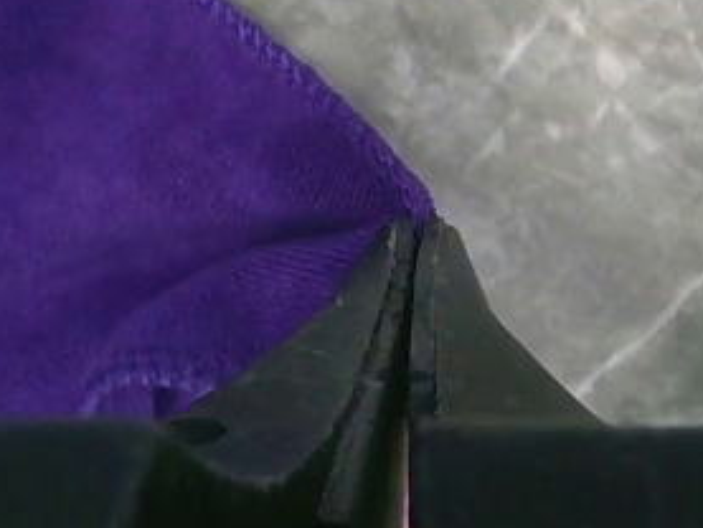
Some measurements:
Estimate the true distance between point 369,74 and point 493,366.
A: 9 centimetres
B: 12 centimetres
B
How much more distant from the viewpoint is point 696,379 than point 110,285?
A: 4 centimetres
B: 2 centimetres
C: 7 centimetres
A
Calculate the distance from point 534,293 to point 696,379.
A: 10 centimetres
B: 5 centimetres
B
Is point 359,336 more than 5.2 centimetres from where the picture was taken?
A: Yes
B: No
A
